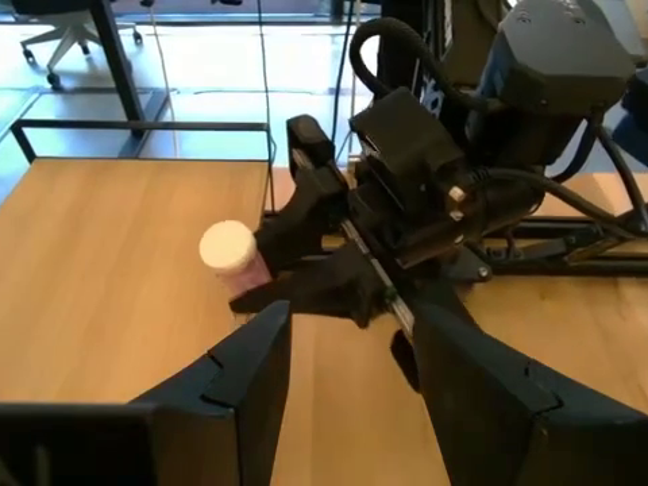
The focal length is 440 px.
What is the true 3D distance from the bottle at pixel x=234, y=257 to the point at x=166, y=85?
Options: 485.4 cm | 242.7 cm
242.7 cm
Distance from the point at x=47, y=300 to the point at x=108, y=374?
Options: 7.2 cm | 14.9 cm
7.2 cm
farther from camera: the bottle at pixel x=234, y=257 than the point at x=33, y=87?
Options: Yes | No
No
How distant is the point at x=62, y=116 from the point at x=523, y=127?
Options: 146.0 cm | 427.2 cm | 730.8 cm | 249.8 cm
249.8 cm
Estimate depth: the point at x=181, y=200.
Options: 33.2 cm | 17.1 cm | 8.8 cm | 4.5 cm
33.2 cm
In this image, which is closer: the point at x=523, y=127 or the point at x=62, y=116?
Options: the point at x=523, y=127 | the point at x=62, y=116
the point at x=523, y=127
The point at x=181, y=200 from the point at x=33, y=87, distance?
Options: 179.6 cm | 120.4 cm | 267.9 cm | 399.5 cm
267.9 cm
